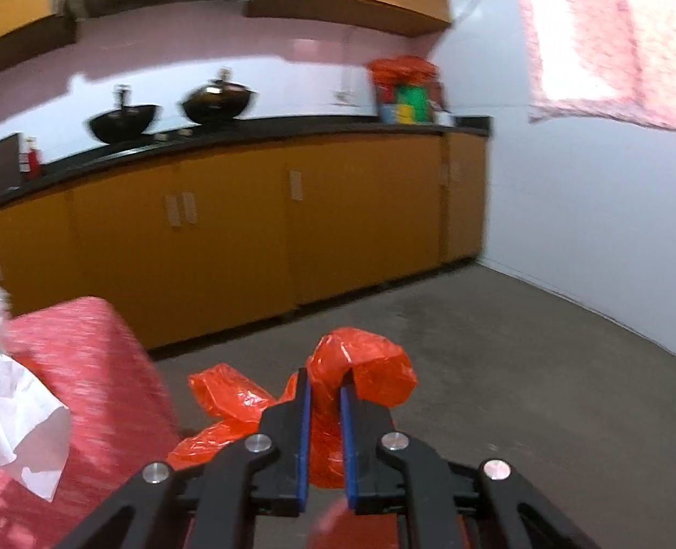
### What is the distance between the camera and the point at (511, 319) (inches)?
50.3 in

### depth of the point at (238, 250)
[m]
1.144 m

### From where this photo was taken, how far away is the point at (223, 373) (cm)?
14.5 cm

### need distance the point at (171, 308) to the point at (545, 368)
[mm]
1338 mm

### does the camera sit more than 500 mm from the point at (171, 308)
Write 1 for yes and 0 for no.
1

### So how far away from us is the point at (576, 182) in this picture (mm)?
1237 mm

